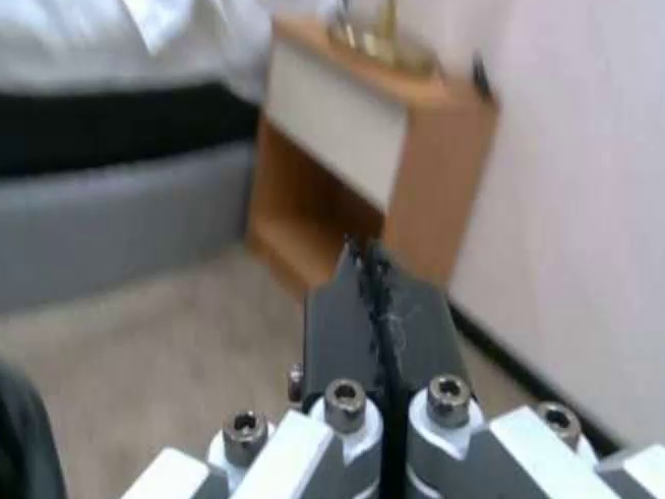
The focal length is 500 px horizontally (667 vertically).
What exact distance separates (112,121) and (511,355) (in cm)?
93.7

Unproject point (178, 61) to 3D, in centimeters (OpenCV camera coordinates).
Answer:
(-29.9, -27.3, 96.1)

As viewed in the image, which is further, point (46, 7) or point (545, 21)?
point (545, 21)

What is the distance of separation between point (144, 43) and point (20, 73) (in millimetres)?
198

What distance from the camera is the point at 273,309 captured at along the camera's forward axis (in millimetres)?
1115

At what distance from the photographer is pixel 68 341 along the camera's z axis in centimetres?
88.5

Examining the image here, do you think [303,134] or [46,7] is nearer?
[46,7]

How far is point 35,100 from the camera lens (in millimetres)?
827

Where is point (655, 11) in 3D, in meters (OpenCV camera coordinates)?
(0.566, -0.313, 0.888)

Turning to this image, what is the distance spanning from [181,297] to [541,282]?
78.3 cm

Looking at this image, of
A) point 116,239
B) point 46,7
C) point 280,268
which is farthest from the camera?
point 280,268

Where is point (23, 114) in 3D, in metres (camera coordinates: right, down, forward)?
(-0.521, -0.171, 0.823)

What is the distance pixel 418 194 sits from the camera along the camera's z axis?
3.200 ft

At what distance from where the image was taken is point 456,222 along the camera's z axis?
1.130 metres

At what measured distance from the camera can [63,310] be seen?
93.8 cm

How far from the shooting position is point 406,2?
1.238 meters

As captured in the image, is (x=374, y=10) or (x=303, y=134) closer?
(x=303, y=134)

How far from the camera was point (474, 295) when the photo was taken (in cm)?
119.5

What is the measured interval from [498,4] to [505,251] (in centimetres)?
40.3

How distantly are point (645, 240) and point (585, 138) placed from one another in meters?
0.183

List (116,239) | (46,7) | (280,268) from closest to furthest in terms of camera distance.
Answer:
1. (46,7)
2. (116,239)
3. (280,268)

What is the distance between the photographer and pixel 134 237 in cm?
100.3

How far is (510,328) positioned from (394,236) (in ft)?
1.228
